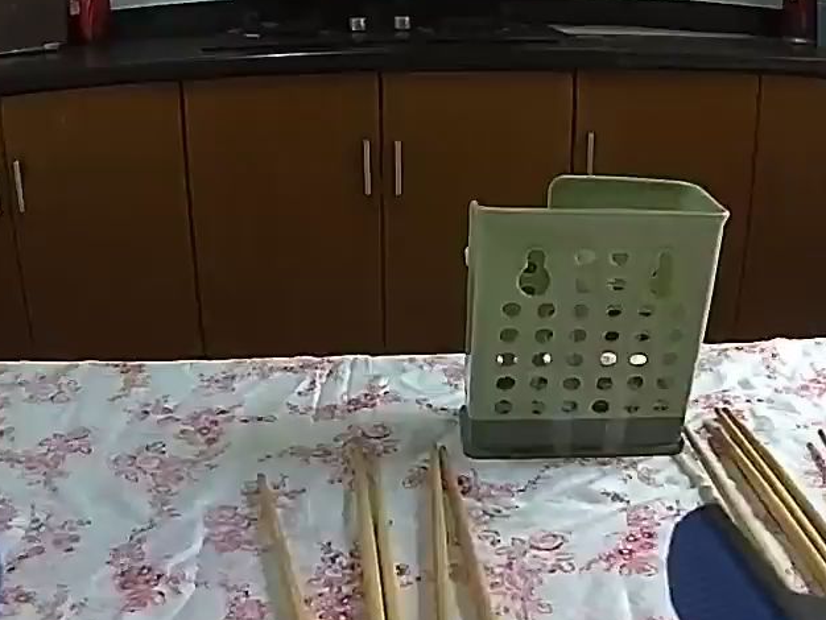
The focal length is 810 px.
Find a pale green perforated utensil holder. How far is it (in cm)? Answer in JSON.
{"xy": [587, 294], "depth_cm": 40.0}
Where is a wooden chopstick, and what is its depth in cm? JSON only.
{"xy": [272, 527], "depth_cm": 38.7}
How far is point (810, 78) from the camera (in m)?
1.47
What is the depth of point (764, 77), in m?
1.48
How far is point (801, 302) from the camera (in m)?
1.65
